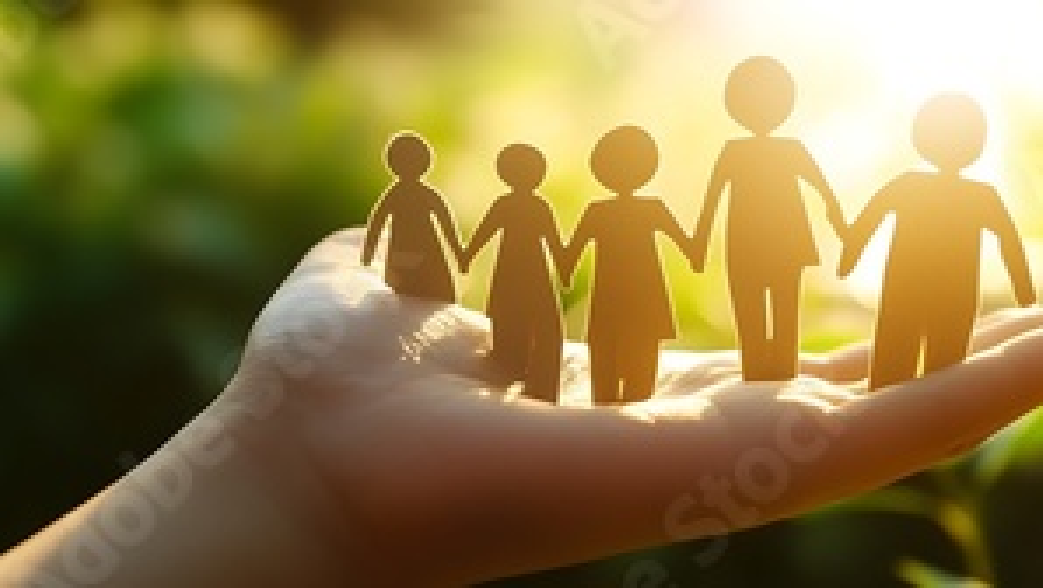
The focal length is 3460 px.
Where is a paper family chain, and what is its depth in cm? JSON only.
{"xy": [754, 246], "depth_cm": 67.0}
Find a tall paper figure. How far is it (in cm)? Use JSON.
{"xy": [764, 218], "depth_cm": 66.6}
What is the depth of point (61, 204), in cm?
80.9
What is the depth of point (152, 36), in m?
0.88
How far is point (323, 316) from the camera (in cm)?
67.1
